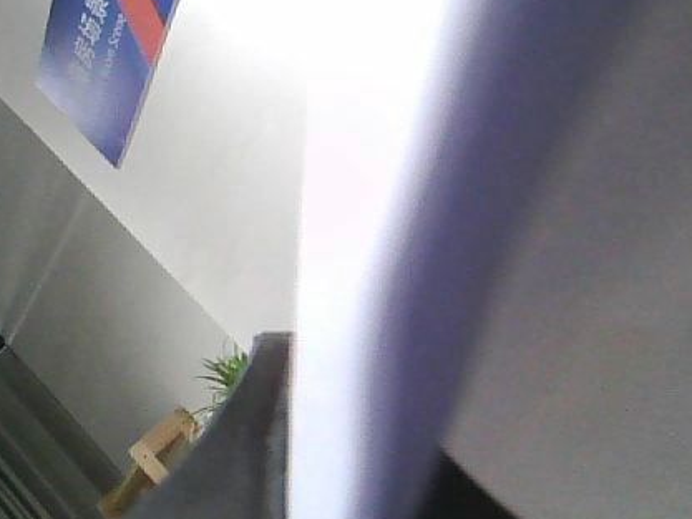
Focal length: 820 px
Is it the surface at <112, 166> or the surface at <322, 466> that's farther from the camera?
The surface at <112, 166>, by depth.
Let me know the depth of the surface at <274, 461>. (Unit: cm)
It's roughly 8.5 cm from the lens.
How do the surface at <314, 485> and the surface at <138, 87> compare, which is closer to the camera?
Closer: the surface at <314, 485>
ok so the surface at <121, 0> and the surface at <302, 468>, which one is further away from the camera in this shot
That's the surface at <121, 0>.
